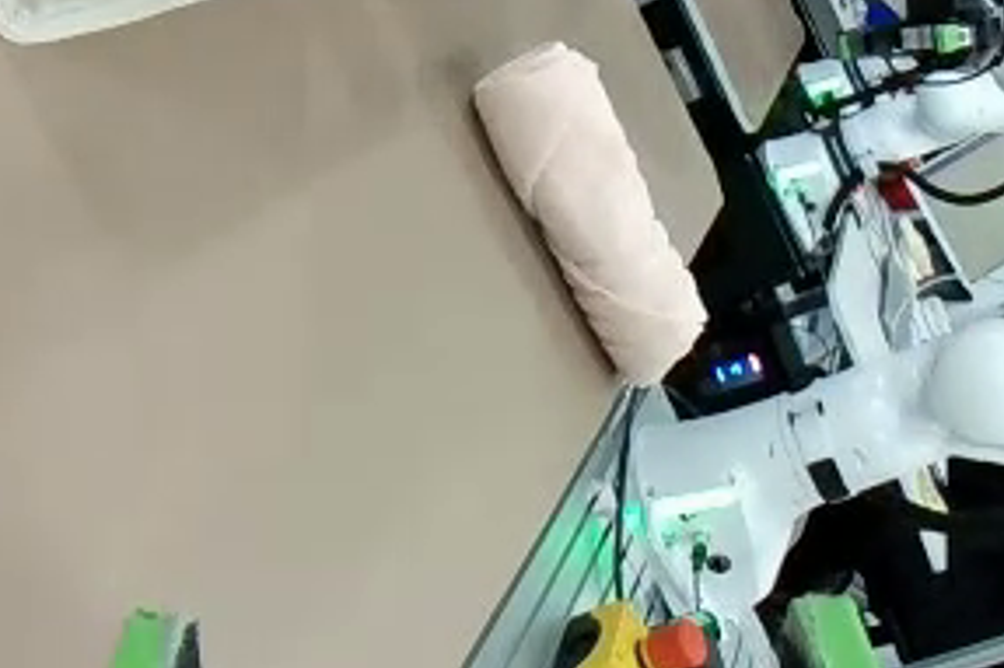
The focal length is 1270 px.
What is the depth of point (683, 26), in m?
2.144
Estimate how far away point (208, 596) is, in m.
0.419
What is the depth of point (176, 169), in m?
0.492
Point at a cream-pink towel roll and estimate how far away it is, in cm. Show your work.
Location: (543, 113)
Edges: (520, 56), (663, 371)
Span in the image = sqrt((663 - 520)**2 + (371 - 56)**2) = 346 px
Real span ~ 21.5 cm
Distance = focal length * real span / span in the image = 1270 * 21.5 / 346 = 78.9 cm
